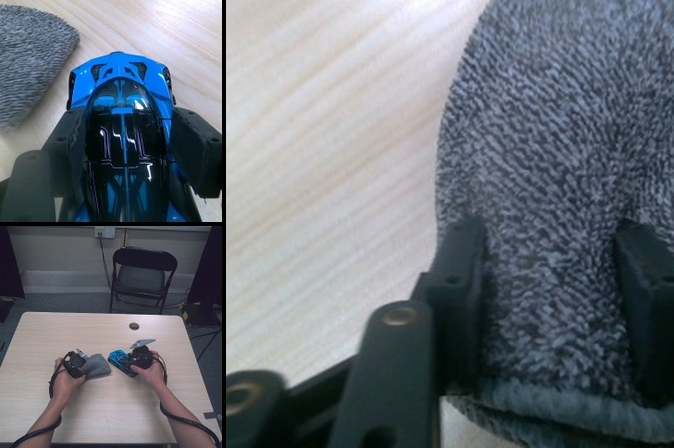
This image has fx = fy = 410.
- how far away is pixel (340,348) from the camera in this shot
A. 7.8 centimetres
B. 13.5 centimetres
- B
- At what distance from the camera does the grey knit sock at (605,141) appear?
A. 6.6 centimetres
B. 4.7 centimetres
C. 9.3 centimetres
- C
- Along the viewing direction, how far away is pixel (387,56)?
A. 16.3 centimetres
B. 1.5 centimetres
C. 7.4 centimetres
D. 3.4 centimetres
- A
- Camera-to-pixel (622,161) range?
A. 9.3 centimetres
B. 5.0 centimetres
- A
